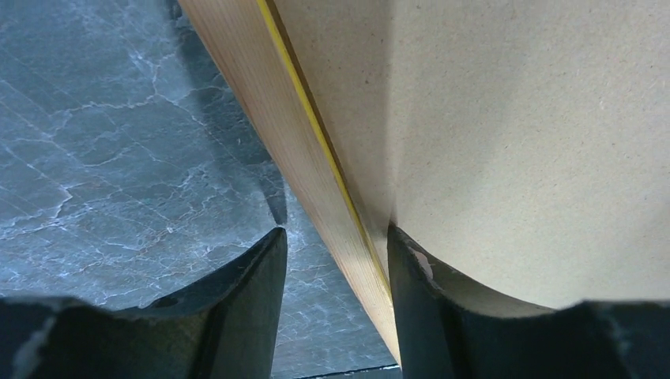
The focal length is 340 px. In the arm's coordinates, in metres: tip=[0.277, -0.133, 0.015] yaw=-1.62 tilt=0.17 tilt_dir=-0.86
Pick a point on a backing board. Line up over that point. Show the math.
Backing board: at (514, 142)
Where the gripper would land: (336, 233)
Error right in the picture: about 0.066 m
Error up in the picture: about 0.042 m
Picture right, in the arm's axes = (cos(yaw), sin(yaw)) = (cos(-1.62), sin(-1.62)) = (-0.049, -0.999)
Picture up, in the arm's axes = (-sin(yaw), cos(yaw)) = (0.999, -0.049)
Move = error right * picture right + error up * picture up = 0.066 * (-0.049, -0.999) + 0.042 * (0.999, -0.049) = (0.039, -0.068) m
Target = tip + move = (0.277, -0.133) + (0.039, -0.068) = (0.316, -0.201) m
Length of the move = sqrt(0.039^2 + (-0.068)^2) = 0.078 m
Already lined up (within 0.02 m)? 0.078 >= 0.02, so no
